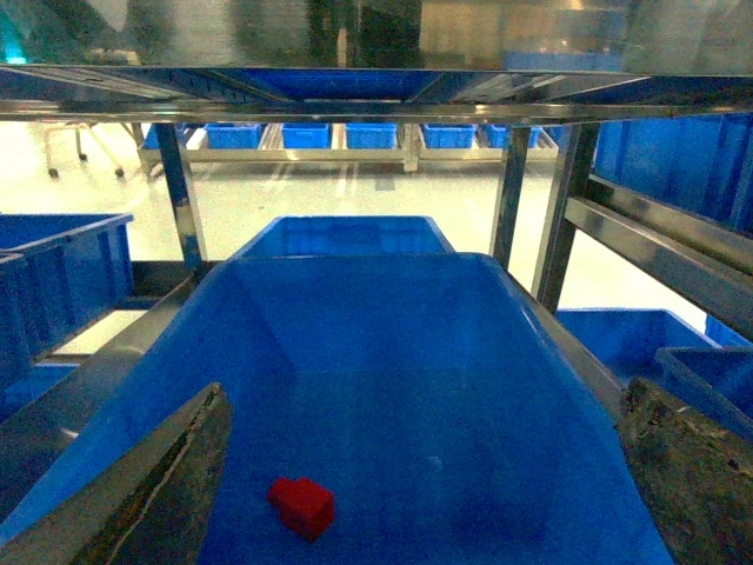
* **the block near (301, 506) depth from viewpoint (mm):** 404
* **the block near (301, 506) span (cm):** 6.3
